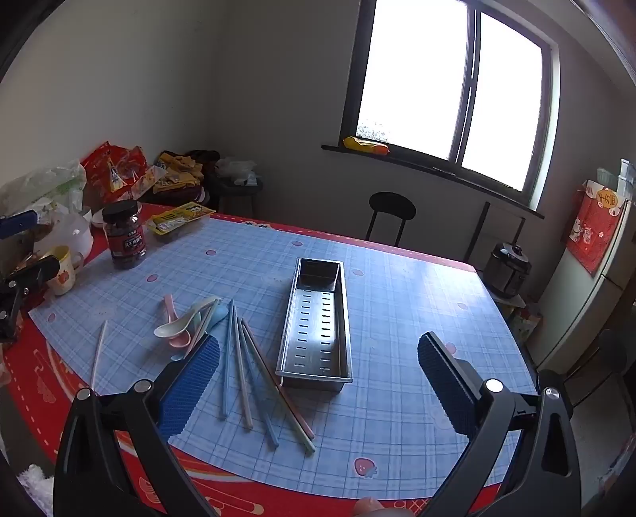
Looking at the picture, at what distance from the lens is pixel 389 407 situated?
11.29 inches

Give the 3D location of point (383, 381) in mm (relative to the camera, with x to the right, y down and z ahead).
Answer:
(100, 174, 324)

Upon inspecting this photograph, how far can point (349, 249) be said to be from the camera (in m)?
0.662

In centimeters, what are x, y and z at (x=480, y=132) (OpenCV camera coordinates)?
(103.8, -83.7, 112.2)

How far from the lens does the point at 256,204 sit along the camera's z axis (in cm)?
145.3

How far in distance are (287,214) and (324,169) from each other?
1.173 feet

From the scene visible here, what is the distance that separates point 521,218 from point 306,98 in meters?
1.561

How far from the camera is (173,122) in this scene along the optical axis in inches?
38.28

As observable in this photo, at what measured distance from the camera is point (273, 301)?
44.8cm

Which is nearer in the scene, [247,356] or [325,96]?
[247,356]

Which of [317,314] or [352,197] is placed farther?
[352,197]

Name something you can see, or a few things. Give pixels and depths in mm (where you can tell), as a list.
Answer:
- blue plaid tablecloth [402,302]: 493 mm
- mug [64,271]
- stainless steel utensil tray [316,322]: 416 mm

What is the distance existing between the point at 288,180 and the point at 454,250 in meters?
1.139

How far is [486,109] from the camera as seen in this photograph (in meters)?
1.032

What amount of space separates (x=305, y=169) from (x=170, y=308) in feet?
3.788

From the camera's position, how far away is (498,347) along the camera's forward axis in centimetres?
38.9

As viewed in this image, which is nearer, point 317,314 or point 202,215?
point 317,314

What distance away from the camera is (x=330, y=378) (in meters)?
0.281
